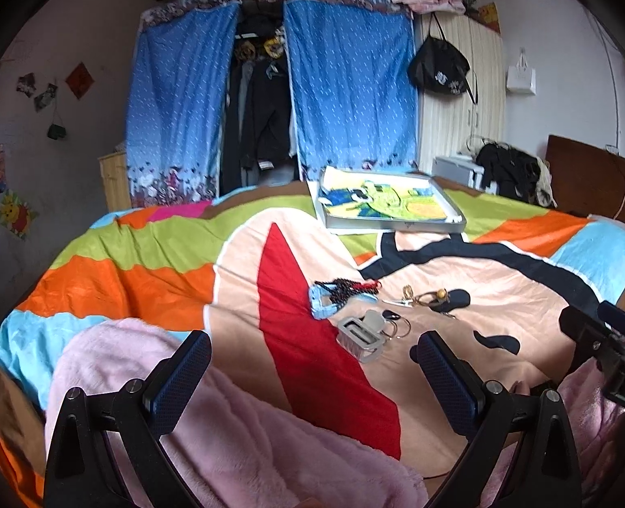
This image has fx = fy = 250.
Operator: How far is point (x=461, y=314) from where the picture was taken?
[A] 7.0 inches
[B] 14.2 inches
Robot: [B]
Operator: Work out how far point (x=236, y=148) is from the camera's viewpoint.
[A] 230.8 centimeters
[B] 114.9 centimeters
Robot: [B]
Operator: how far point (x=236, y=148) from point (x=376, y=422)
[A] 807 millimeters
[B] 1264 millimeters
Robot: [B]
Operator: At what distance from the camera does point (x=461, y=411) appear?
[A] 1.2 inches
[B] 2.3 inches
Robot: [B]
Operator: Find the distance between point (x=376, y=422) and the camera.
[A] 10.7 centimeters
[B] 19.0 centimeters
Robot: [B]
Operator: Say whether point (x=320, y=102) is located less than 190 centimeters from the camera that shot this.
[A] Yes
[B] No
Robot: [A]
